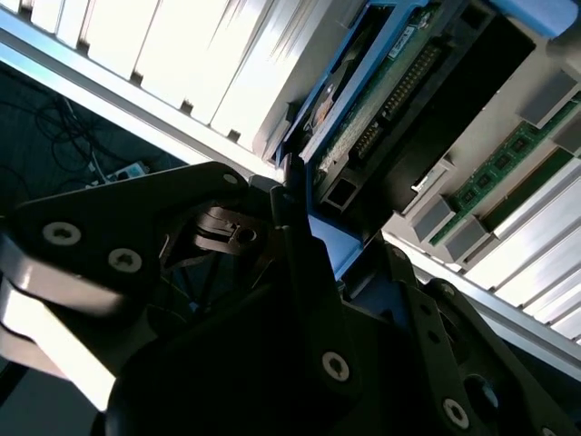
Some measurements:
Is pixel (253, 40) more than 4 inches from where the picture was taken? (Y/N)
Y

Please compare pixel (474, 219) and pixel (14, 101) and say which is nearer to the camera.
pixel (474, 219)

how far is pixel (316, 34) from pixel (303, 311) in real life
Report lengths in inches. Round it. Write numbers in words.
eight inches

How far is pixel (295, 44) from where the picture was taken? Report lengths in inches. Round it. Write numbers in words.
nine inches

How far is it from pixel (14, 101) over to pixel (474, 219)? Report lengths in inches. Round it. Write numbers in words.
fifty-three inches

